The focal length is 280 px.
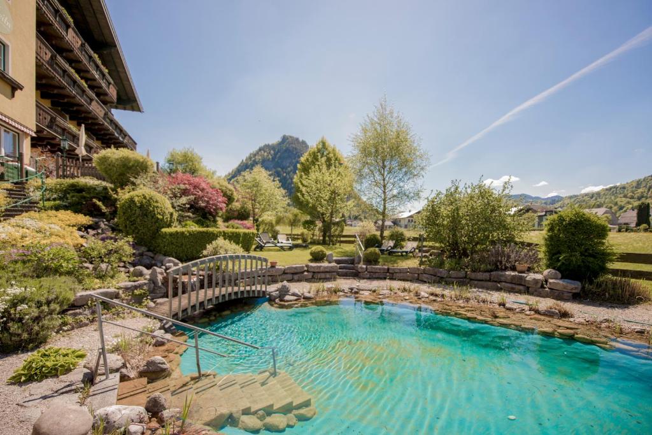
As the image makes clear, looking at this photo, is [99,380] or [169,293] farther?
[169,293]

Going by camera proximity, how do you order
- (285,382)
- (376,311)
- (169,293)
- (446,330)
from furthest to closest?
(376,311) → (446,330) → (169,293) → (285,382)

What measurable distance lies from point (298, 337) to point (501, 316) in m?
5.64

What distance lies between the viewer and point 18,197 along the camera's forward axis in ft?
32.9

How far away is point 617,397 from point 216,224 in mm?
14281

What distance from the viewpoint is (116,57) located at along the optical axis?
2781 centimetres

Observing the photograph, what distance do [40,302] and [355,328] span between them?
628 centimetres

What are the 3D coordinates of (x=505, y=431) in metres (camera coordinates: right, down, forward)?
(2.40, 2.86, 3.70)

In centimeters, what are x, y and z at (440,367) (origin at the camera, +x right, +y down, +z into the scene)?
(221, 289, 532)

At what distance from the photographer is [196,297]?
6.88m

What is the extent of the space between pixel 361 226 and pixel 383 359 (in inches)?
529

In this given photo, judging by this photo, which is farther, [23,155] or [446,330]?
[23,155]

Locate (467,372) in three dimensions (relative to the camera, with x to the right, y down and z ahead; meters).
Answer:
(2.62, 2.89, 5.15)

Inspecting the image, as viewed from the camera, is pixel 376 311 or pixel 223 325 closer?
pixel 223 325

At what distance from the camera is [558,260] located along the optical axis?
9320 mm

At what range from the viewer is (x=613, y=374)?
4980mm

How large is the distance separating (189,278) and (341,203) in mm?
14372

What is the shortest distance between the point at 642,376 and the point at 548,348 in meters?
1.35

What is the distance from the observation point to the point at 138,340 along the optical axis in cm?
511

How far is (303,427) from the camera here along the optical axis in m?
3.68

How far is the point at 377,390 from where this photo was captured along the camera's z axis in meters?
4.53

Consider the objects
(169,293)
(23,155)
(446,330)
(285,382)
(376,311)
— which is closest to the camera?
(285,382)

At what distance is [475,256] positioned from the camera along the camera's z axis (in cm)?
1133
